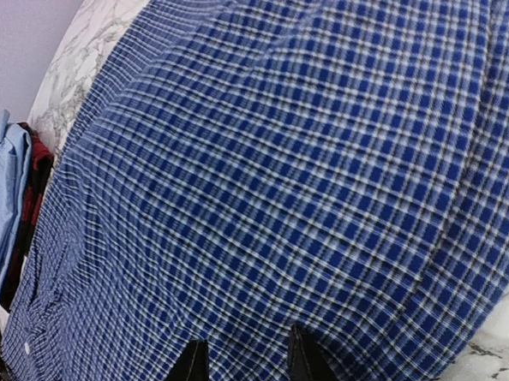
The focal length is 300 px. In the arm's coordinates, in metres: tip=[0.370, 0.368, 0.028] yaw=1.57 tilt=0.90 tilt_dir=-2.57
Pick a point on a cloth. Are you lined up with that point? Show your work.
Cloth: at (278, 164)
Where the gripper would land if lowered vertically: (249, 349)
Error right in the picture ~ 0.019 m
Error up in the picture ~ 0.063 m
Picture right, in the arm's axes = (cos(yaw), sin(yaw)) = (cos(1.57), sin(1.57)) = (0.001, 1.000)
Picture up, in the arm's axes = (-sin(yaw), cos(yaw)) = (-1.000, 0.001)
Move = error right * picture right + error up * picture up = 0.019 * (0.001, 1.000) + 0.063 * (-1.000, 0.001) = (-0.063, 0.019) m
Goal = tip + move = (0.370, 0.368) + (-0.063, 0.019) = (0.307, 0.387) m
Distance to move = sqrt((-0.063)**2 + 0.019**2) = 0.066 m
Lined up (within 0.02 m)? 0.066 >= 0.02, so no
